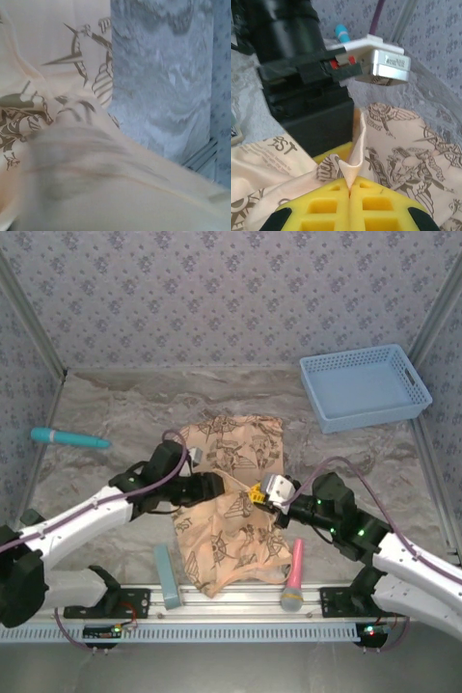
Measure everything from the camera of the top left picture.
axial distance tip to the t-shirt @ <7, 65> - 9 centimeters.
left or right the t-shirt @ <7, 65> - Left.
